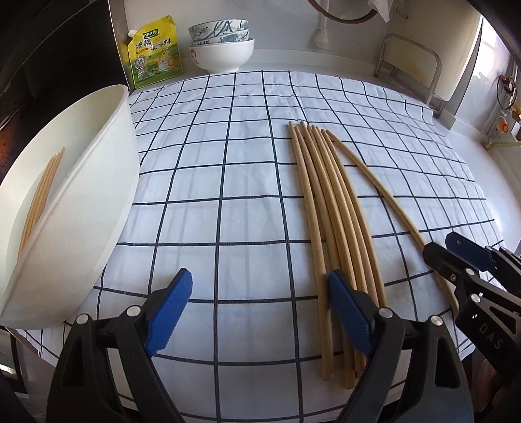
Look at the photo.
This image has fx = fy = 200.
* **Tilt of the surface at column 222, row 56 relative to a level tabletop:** 70 degrees
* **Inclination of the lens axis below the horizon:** 56 degrees
